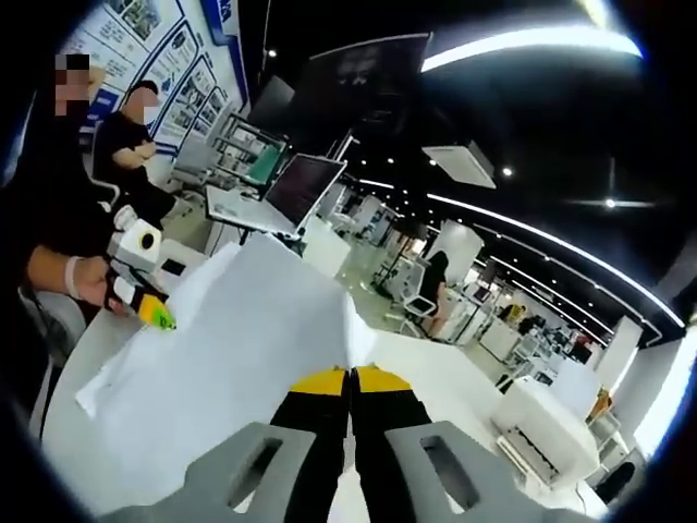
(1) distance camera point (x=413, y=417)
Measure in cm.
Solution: approximately 6.4 centimetres
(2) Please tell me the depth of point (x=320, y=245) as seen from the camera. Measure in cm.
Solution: approximately 203.0 centimetres
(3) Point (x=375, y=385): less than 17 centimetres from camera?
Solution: yes
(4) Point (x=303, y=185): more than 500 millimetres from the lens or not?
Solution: yes
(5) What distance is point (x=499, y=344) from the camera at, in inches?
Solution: approximately 169.6 inches
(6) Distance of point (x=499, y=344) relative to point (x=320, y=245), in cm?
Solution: approximately 486.2 centimetres
